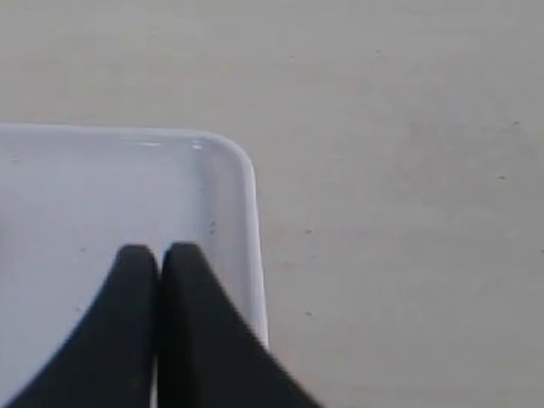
[INFO] the tray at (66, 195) side relative to gripper (left/right): left
[INFO] forward distance from fingertips along the gripper's axis to the tray: 23.6 centimetres
